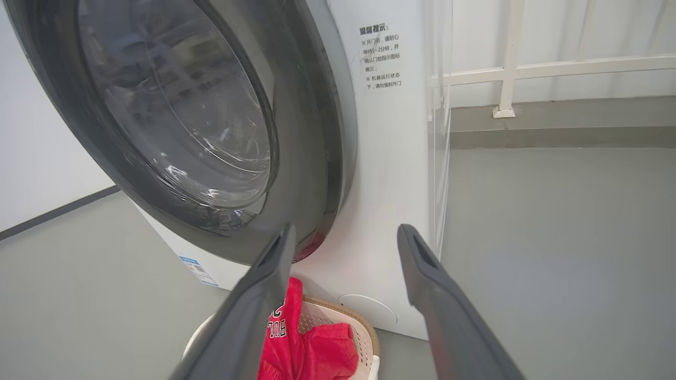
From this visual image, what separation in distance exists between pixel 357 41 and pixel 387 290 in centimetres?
31.6

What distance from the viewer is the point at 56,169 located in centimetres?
109.7

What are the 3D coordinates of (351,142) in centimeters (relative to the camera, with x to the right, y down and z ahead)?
(1.3, -4.0, 22.4)

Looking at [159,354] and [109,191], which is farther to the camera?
[109,191]

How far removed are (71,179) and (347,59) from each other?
1.547 m

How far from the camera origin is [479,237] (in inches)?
22.90

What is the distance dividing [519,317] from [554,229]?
24.2 centimetres

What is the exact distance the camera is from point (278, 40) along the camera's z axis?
0.180 meters

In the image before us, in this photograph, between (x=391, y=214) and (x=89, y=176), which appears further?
(x=89, y=176)

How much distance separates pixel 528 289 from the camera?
466mm

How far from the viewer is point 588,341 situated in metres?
0.377

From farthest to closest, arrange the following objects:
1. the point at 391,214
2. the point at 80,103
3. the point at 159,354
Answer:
the point at 159,354 → the point at 80,103 → the point at 391,214

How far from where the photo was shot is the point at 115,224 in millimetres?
1000

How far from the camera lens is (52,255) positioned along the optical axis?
3.090 ft

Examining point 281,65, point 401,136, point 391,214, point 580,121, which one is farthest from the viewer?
point 580,121

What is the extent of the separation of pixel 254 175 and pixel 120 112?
21.8 cm

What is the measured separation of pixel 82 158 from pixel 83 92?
3.705ft

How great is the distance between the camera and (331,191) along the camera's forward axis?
24.1cm

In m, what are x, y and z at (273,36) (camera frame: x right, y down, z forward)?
(-0.044, -0.107, 0.180)

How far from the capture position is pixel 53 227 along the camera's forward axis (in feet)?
3.724

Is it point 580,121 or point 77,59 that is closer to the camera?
point 77,59

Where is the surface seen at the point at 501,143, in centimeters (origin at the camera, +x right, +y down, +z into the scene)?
(52.2, -14.1, 80.9)

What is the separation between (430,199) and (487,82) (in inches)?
29.85
